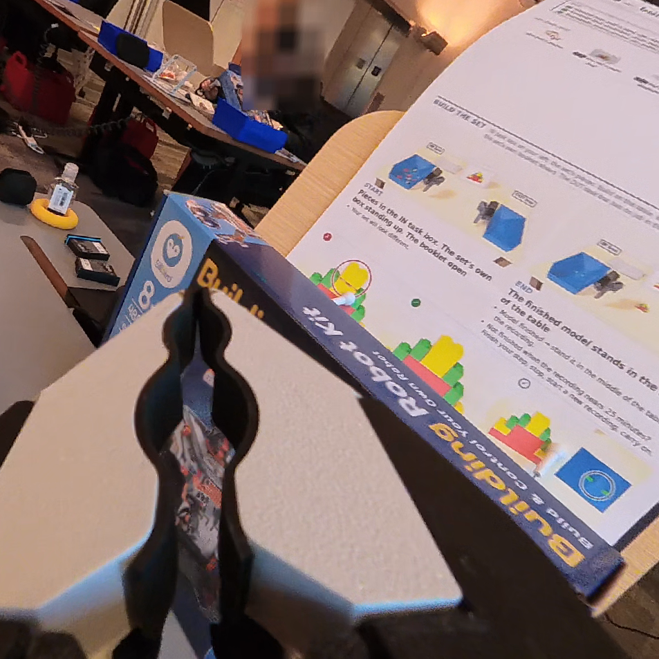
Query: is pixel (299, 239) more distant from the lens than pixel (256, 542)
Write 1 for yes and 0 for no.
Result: 1
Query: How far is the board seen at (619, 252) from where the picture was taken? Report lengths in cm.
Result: Around 39.6 cm.
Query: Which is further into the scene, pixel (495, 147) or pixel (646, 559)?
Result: Pixel (495, 147).
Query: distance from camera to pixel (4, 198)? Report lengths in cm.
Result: 70.5 cm or so.
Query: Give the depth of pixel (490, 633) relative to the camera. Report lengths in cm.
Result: Pixel (490, 633) sits about 6.7 cm away.
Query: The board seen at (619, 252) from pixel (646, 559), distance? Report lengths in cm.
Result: Around 18.1 cm.
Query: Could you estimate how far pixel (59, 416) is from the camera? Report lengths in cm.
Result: About 8.4 cm.
